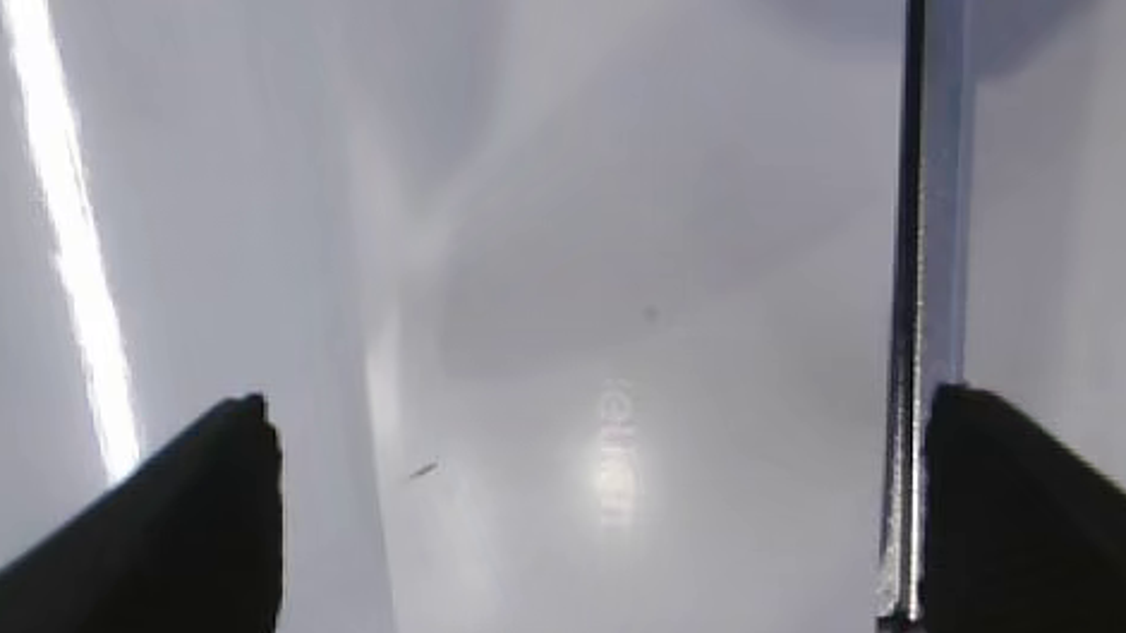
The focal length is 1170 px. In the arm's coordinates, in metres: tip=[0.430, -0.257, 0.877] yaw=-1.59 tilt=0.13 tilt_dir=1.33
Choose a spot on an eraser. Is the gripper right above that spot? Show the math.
Eraser: at (626, 267)
Where the gripper would land: (614, 361)
Gap right in the picture ≈ 0.001 m
Gap up in the picture ≈ 0.012 m
Picture right, in the arm's axes = (cos(yaw), sin(yaw)) = (cos(-1.59), sin(-1.59)) = (-0.019, -1.000)
Picture up, in the arm's axes = (-sin(yaw), cos(yaw)) = (1.000, -0.019)
Move = gap right · picture right + gap up · picture up = 0.001 · (-0.019, -1.000) + 0.012 · (1.000, -0.019) = (0.012, -0.001) m
New position = tip + move = (0.430, -0.257) + (0.012, -0.001) = (0.442, -0.258) m
Length of the move = √(0.012² + (-0.001)²) = 0.012 m
Lined up (within 0.02 m)? 0.012 < 0.02, so yes
